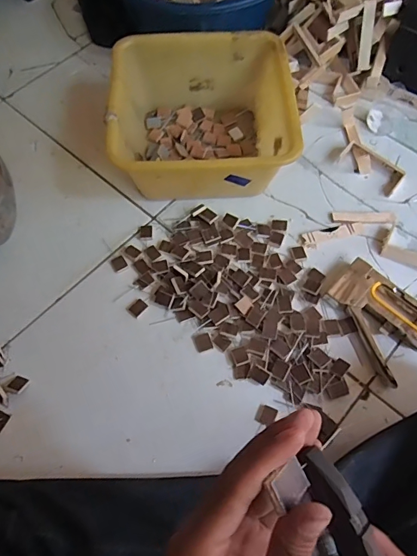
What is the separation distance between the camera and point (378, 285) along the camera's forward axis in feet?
1.981

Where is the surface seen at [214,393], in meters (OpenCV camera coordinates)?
(0.007, 0.152, 0.553)

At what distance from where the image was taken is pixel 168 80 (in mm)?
728

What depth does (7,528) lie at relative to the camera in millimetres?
370

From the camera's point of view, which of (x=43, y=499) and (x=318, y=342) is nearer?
(x=43, y=499)

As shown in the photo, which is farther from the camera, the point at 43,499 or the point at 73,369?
the point at 73,369

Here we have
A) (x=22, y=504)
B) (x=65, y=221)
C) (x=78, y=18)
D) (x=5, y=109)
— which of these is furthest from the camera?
(x=78, y=18)

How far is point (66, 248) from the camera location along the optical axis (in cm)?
63.2

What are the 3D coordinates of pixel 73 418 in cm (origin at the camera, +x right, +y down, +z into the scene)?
(-17.1, 17.7, 53.1)

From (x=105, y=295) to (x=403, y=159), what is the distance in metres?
0.538

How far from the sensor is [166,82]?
28.78 inches

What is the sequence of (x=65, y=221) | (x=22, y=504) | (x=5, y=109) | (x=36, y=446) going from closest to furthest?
(x=22, y=504)
(x=36, y=446)
(x=65, y=221)
(x=5, y=109)

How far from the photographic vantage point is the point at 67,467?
50.4cm

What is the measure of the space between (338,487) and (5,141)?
734mm

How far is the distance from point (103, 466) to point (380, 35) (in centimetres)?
80.5

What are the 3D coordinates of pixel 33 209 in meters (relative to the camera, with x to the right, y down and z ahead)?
(-0.269, -0.105, 0.655)

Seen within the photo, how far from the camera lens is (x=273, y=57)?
68.4cm

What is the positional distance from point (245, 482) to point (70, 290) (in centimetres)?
46.0

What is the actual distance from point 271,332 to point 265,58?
441 mm

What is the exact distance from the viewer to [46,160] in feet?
2.356

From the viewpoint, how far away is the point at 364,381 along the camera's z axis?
1.847ft

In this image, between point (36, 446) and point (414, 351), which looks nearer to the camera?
point (36, 446)

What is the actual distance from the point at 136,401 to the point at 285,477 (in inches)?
13.95
